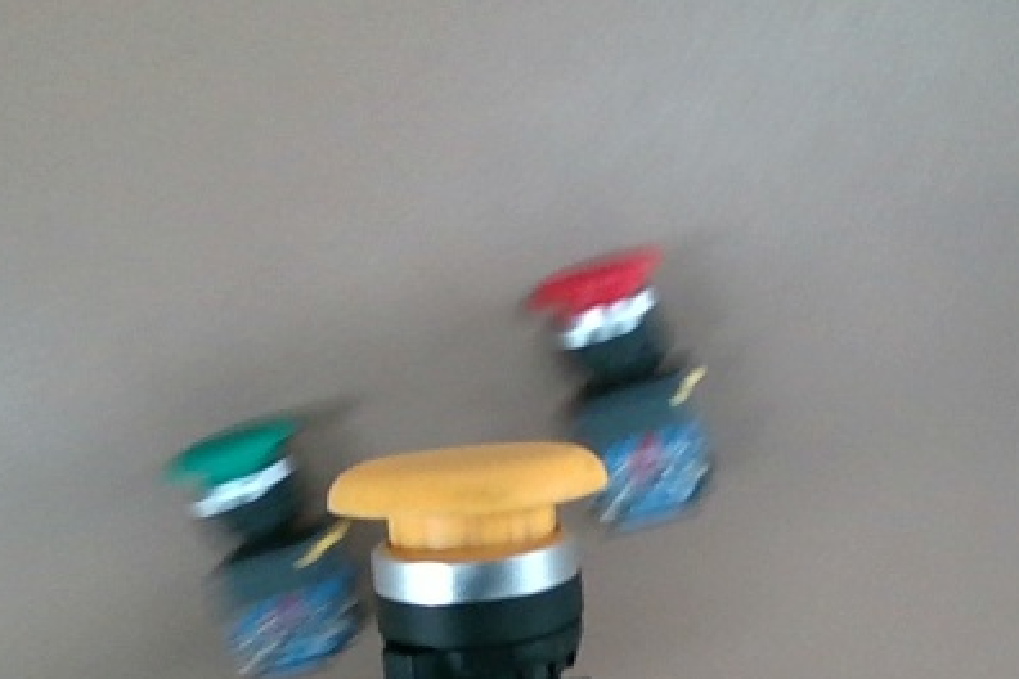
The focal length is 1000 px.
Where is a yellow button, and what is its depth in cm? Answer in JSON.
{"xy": [464, 502], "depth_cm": 13.8}
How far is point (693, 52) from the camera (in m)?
0.30
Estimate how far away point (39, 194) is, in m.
0.32
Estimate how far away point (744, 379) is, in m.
0.33
